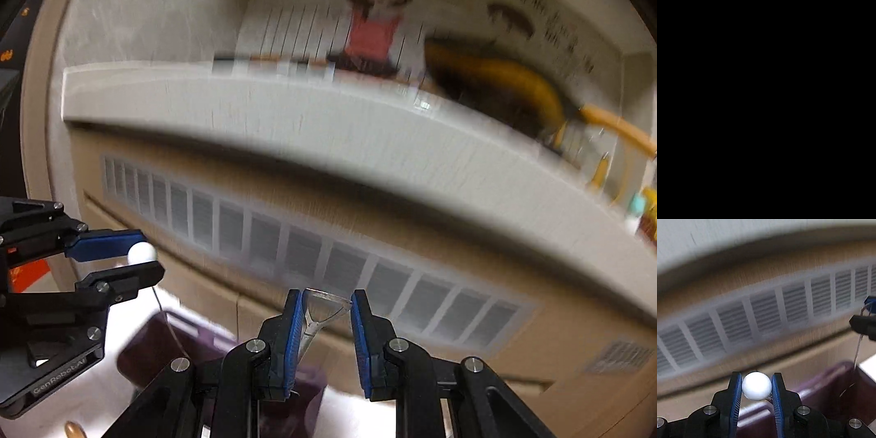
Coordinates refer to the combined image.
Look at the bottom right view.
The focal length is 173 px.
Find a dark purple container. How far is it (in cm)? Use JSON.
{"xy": [836, 400], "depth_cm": 19.5}
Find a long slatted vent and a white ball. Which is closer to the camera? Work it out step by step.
Long slatted vent: pixel (743, 321), depth ≈ 19.7 cm
White ball: pixel (756, 385), depth ≈ 11.4 cm
Comparison: 11.4 < 19.7
Closer: white ball
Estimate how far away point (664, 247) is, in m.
0.115
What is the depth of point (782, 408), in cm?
8.1
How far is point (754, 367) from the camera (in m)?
0.243
